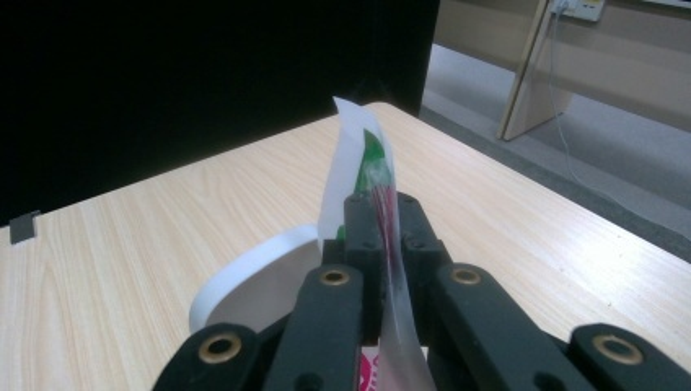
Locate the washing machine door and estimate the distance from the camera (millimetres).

I can't find the washing machine door in this picture.

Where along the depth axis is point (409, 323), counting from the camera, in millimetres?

77 millimetres

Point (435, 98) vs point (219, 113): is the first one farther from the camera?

yes

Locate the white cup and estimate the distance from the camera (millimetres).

(246, 282), 129 millimetres

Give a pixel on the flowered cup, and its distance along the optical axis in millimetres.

I don't see the flowered cup anywhere in the frame.

